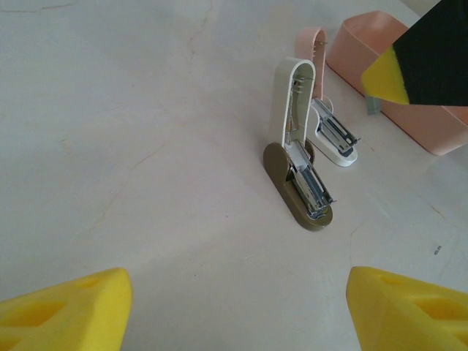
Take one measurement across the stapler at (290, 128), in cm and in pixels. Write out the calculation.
Physical size ≈ 10.7 cm
Edge pixels: (281, 61), (304, 227)
Size in pixels = √((304 - 281)² + (227 - 61)²) = 168 px
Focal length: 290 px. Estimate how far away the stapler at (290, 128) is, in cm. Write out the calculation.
Depth = focal length × physical size / size in pixels = 290 × 10.7 / 168 = 18.5 cm
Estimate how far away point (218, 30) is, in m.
0.295
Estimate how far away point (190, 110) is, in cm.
21.9
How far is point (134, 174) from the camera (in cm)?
17.4
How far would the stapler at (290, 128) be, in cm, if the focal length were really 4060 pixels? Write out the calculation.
Depth = focal length × physical size / size in pixels = 4060 × 10.7 / 168 = 258.6 cm
